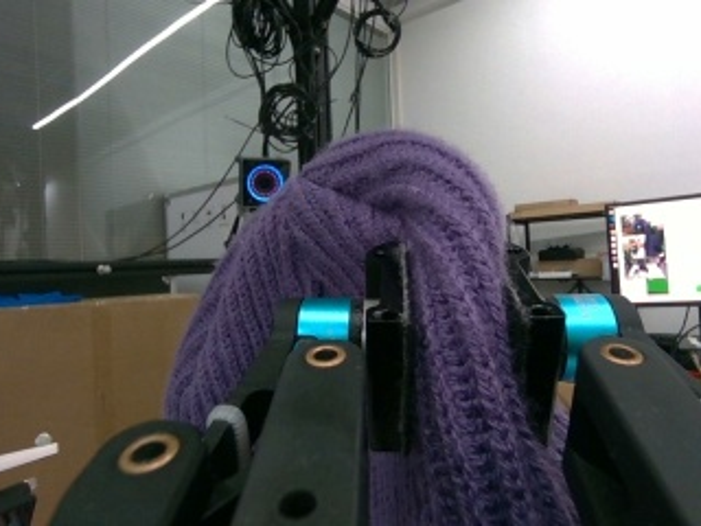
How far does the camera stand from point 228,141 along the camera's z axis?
110.54 inches

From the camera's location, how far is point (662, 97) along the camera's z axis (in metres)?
2.634

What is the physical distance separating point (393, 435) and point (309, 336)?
23 millimetres

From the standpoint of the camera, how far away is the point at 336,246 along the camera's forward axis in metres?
0.103

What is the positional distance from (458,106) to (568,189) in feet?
3.490

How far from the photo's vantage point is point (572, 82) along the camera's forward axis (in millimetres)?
2981

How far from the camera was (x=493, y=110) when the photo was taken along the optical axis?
11.045 ft

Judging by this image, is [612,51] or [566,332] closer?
[566,332]

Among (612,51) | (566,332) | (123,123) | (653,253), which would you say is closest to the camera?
(566,332)

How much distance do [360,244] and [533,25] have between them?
366.9cm

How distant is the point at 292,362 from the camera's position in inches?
2.80

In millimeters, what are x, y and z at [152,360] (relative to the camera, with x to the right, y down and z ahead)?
(-714, 354, 1797)

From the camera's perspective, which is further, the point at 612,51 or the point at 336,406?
the point at 612,51

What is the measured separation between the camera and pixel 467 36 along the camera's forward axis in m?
3.477

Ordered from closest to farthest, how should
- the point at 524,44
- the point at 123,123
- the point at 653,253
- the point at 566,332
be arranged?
the point at 566,332 → the point at 653,253 → the point at 123,123 → the point at 524,44

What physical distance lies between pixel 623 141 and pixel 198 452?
10.938 ft

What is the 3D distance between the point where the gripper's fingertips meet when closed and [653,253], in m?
1.725

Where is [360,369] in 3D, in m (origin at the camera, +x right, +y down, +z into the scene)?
(0.002, 0.015, 0.069)

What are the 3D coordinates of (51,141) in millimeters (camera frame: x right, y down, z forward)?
(-1369, -561, 2313)

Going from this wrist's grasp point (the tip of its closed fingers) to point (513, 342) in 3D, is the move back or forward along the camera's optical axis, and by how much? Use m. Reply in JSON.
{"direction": "back", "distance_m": 0.028}

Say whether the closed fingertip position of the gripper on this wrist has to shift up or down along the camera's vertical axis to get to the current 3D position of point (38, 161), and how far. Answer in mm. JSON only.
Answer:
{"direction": "up", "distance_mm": 469}

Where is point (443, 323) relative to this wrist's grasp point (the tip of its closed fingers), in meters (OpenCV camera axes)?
(-0.002, 0.005, -0.026)

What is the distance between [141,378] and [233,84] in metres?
1.805

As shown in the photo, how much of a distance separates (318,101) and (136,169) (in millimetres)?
1521

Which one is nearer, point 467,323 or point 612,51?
point 467,323

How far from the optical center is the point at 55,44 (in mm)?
2324

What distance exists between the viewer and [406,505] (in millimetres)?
81
